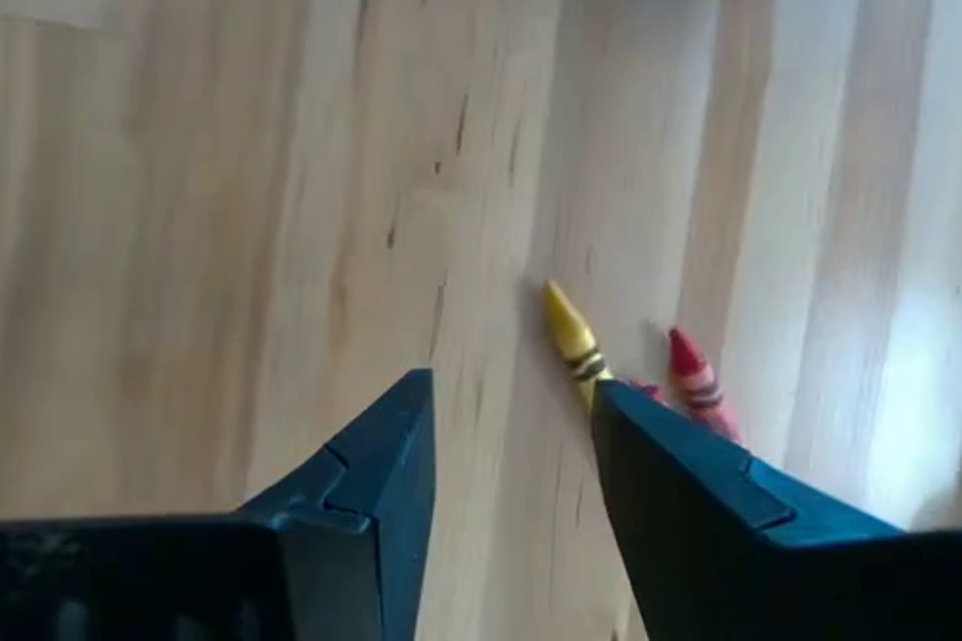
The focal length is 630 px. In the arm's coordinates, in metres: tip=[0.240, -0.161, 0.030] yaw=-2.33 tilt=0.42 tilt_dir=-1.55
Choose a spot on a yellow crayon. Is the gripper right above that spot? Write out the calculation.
Yellow crayon: at (568, 329)
Where the gripper would land: (464, 361)
Offset right in the picture ≈ 0.026 m
Offset up in the picture ≈ 0.008 m
Picture right, in the arm's axes = (cos(yaw), sin(yaw)) = (cos(-2.33), sin(-2.33)) = (-0.688, -0.725)
Picture up, in the arm's axes = (-sin(yaw), cos(yaw)) = (0.725, -0.688)
Move = offset right · picture right + offset up · picture up = 0.026 · (-0.688, -0.725) + 0.008 · (0.725, -0.688) = (-0.012, -0.024) m
New position = tip + move = (0.240, -0.161) + (-0.012, -0.024) = (0.228, -0.185) m
Distance to move = √((-0.012)² + (-0.024)²) = 0.027 m
Lined up (within 0.02 m)? 0.027 ≥ 0.02, so no
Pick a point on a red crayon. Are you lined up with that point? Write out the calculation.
Red crayon: at (702, 396)
Where the gripper would land: (464, 361)
Offset right in the picture ≈ 0.065 m
Offset up in the picture ≈ -0.012 m
Picture right, in the arm's axes = (cos(yaw), sin(yaw)) = (cos(-2.33), sin(-2.33)) = (-0.688, -0.725)
Picture up, in the arm's axes = (-sin(yaw), cos(yaw)) = (0.725, -0.688)
Move = offset right · picture right + offset up · picture up = 0.065 · (-0.688, -0.725) + (-0.012) · (0.725, -0.688) = (-0.053, -0.039) m
New position = tip + move = (0.240, -0.161) + (-0.053, -0.039) = (0.187, -0.200) m
Distance to move = √((-0.053)² + (-0.039)²) = 0.066 m
Lined up (within 0.02 m)? 0.066 ≥ 0.02, so no
